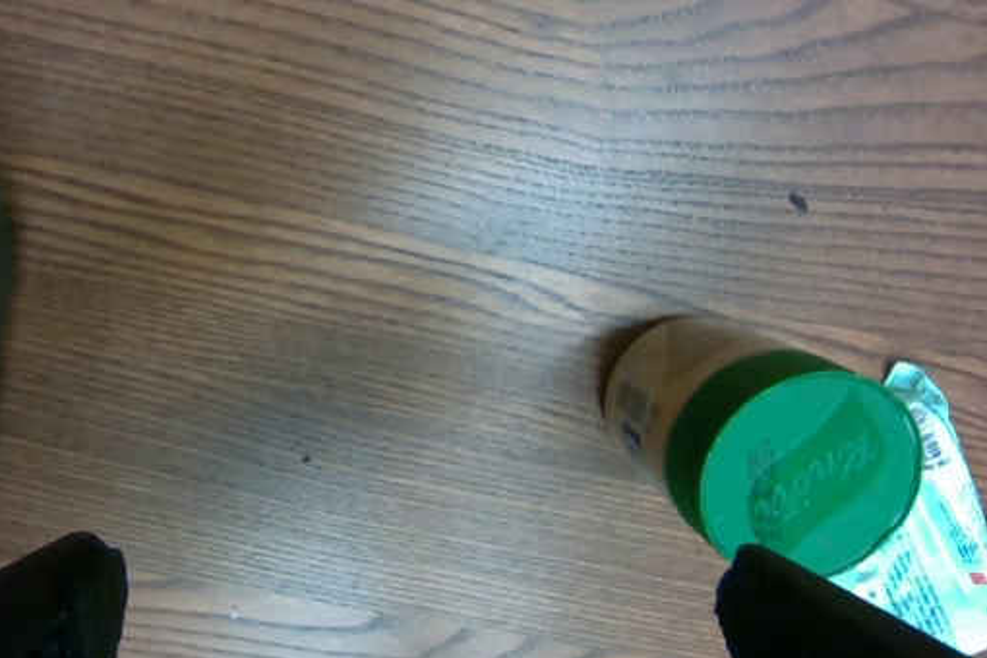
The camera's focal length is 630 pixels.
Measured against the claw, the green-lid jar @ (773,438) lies right.
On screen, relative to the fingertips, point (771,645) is lower.
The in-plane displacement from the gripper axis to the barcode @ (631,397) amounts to 0.078 m right and 0.043 m down.
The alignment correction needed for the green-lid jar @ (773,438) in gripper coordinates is 0.101 m right and 0.027 m down.
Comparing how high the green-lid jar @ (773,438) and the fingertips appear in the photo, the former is higher.
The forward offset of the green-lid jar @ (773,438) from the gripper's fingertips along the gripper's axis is 0.076 m.
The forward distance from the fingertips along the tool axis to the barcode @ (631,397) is 0.126 m.
